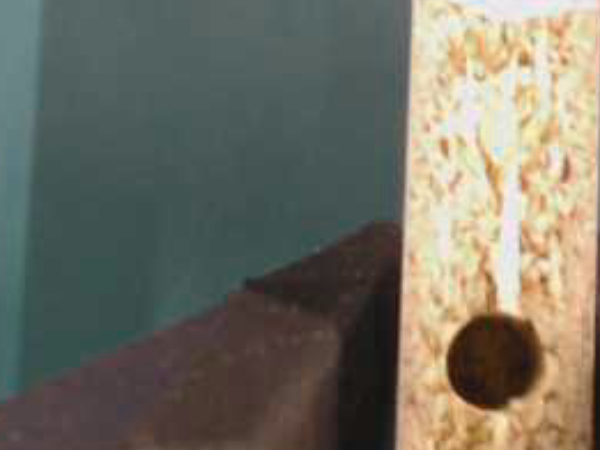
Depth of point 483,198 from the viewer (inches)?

4.8 inches

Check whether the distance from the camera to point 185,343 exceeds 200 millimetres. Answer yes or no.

No

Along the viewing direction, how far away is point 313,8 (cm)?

17.4 centimetres

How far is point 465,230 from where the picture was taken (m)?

0.122 metres

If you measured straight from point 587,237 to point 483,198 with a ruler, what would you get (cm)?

1.0 centimetres

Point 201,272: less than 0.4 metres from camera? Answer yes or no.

Yes

